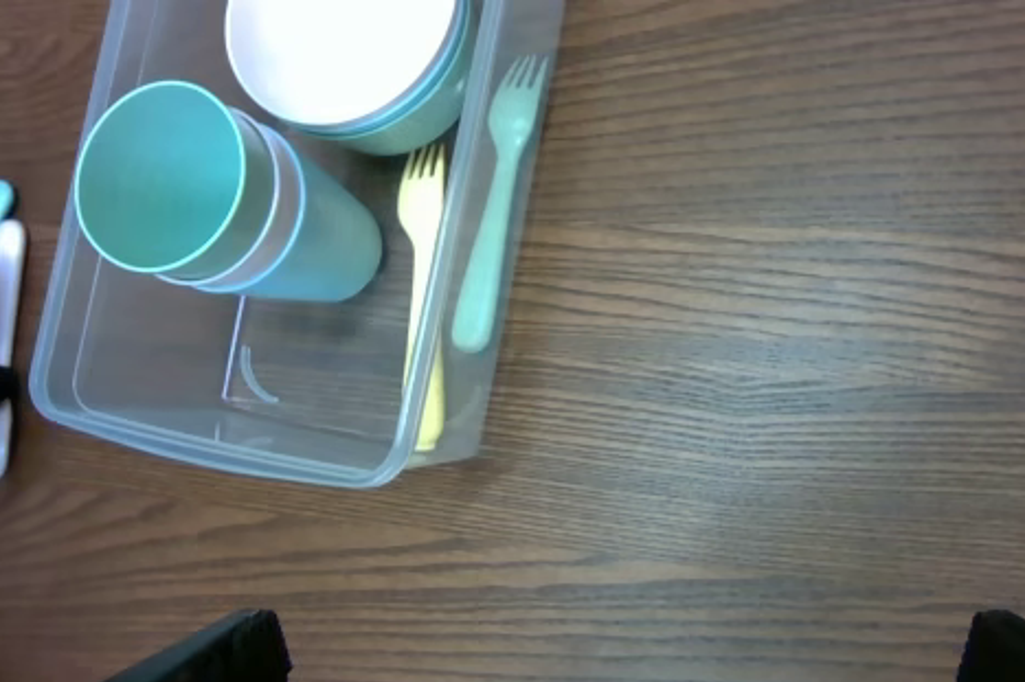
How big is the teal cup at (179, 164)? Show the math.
Real span ≈ 7.5 cm
Edges: (153, 271), (199, 86)
Span in pixels = √((199 - 153)² + (271 - 86)²) = 191 px
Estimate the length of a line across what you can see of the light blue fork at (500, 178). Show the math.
Real span ≈ 13.5 cm
Edges: (466, 352), (525, 57)
Span in pixels = √((525 - 466)² + (352 - 57)²) = 301 px
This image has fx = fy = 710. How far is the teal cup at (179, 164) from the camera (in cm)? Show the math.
Distance = focal length × real span / span in pixels = 710 × 7.5 / 191 = 27.9 cm
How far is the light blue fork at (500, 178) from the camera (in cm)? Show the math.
Distance = focal length × real span / span in pixels = 710 × 13.5 / 301 = 31.8 cm
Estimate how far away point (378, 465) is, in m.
0.27
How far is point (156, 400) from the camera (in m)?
0.35
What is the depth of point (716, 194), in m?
0.35
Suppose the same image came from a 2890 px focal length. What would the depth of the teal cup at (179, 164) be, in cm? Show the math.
Distance = focal length × real span / span in pixels = 2890 × 7.5 / 191 = 113.5 cm
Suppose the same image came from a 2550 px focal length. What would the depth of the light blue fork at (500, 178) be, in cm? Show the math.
Distance = focal length × real span / span in pixels = 2550 × 13.5 / 301 = 114.4 cm
